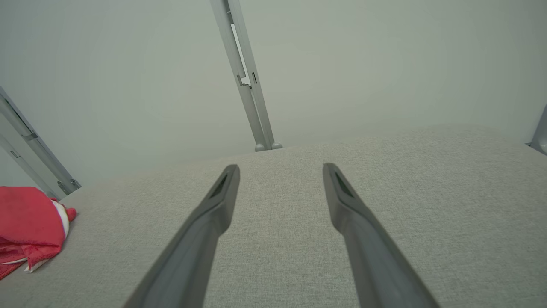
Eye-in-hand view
Say whether the point at x=322, y=50 sits closer to the lens than the point at x=340, y=223 does. Answer yes or no. -> no
Is the separation between the point at x=221, y=107 and the camera under 200 cm? Answer yes or no. -> yes
For this photo, is the point at x=487, y=261 or the point at x=174, y=201 closer to the camera? -> The point at x=487, y=261 is closer.
What's the 3D distance the point at x=322, y=50 to the point at x=312, y=80 (cm)? -> I'd say 8.8 cm.
If I'm looking through this camera, how far away is the point at x=312, y=80 (cm)? -> It's roughly 65.9 cm from the lens.
What's the depth to the point at x=433, y=25 (cm)? -> Roughly 54.6 cm from the viewpoint.
